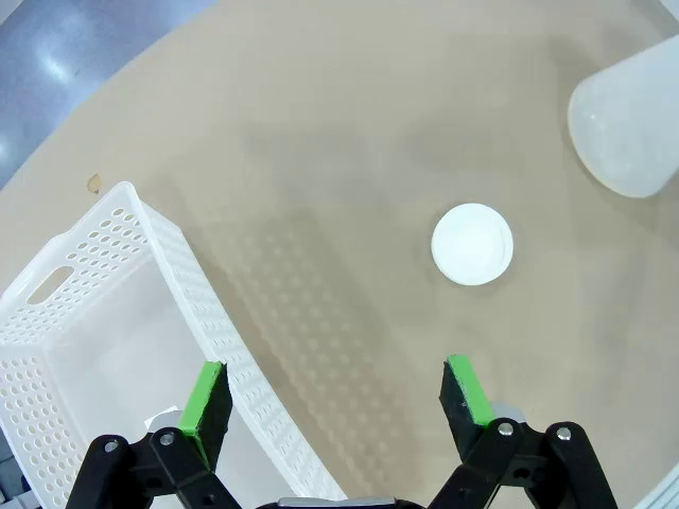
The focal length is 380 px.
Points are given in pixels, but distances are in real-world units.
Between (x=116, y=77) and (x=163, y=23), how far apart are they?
1539 mm

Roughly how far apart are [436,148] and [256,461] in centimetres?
25.7

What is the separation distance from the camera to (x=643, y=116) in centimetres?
17.4

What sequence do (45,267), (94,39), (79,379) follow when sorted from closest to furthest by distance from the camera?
(45,267)
(79,379)
(94,39)

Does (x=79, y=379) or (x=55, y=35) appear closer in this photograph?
(x=79, y=379)

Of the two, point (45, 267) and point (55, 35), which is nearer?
point (45, 267)

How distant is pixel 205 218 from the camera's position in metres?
0.269

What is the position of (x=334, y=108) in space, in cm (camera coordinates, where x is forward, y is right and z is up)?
(27.0, -0.3, 11.3)

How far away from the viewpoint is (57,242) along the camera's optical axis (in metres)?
0.196

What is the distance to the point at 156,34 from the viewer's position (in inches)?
54.61

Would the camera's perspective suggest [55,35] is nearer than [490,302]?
No

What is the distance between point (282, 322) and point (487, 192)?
16.7 centimetres

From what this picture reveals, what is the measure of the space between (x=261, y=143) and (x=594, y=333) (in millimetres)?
282

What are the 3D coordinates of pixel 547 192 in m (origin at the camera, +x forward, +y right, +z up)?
(0.247, 0.152, 0.050)

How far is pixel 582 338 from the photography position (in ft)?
0.759

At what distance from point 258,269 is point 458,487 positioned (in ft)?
0.679

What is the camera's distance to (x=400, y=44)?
273 millimetres

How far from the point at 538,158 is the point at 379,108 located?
124mm

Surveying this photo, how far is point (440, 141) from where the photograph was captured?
0.850ft

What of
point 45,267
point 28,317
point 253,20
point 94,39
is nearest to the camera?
point 45,267

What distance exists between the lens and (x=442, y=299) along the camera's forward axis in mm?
245

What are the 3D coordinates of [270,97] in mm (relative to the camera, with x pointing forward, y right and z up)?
(277, -53, 128)

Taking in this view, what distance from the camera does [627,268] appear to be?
0.765 feet
